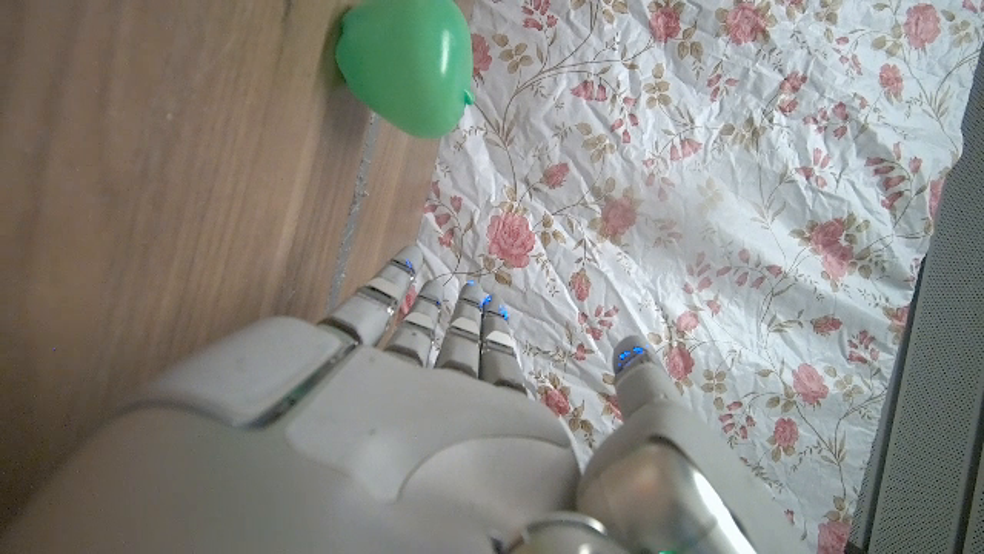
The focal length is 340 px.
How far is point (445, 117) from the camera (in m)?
0.20
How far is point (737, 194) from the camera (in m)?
0.55
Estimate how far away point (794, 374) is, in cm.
56.3
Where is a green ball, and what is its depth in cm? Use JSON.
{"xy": [405, 40], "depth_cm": 17.3}
